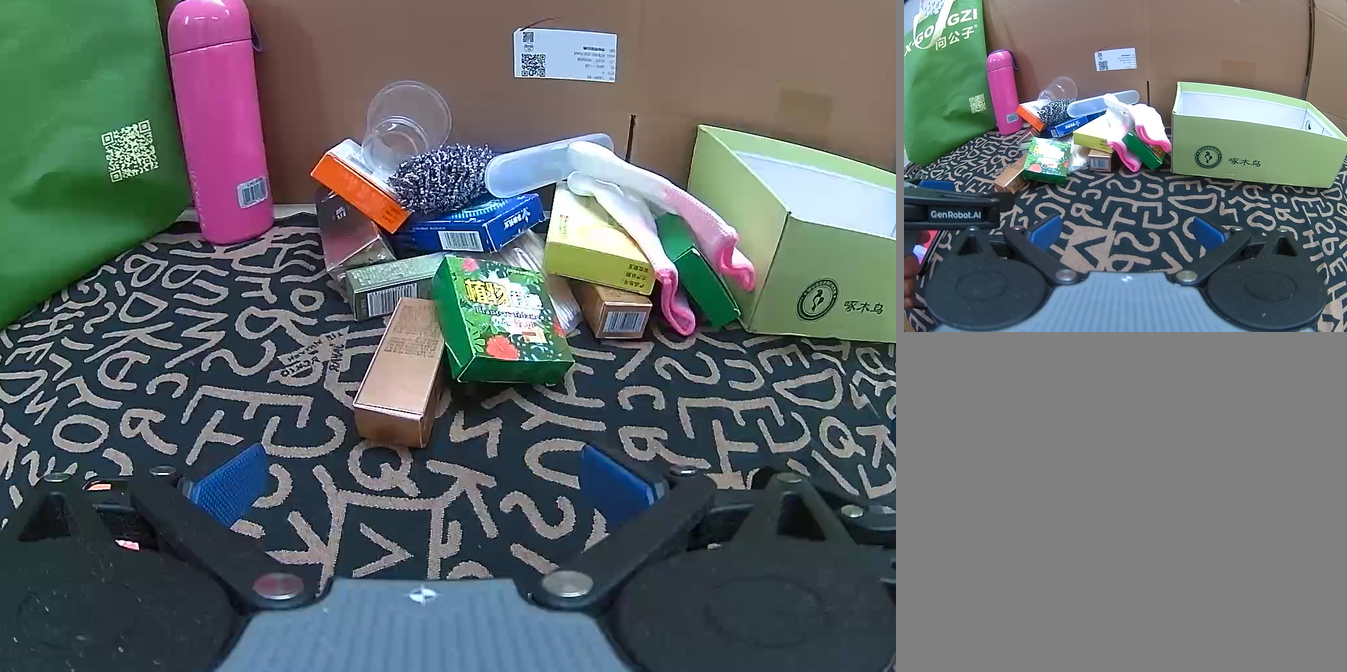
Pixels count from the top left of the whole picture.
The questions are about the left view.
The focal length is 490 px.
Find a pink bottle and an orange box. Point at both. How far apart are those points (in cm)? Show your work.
Pink bottle: at (222, 117), depth: about 30.7 cm
Orange box: at (360, 184), depth: about 29.2 cm
Offset in the image plane: about 12.1 cm
Depth offset = 30.7 - 29.2 = 1.5 cm
Total distance = sqrt(offset in the image plane^2 + depth offset^2) = sqrt(12.1^2 + 1.5^2) = 12.2 cm
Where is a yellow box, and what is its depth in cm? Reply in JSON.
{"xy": [597, 245], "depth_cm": 25.5}
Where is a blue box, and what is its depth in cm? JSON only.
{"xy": [474, 225], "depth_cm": 27.3}
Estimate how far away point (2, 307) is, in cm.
26.9
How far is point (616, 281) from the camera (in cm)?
25.7
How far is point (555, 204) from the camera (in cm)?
29.5
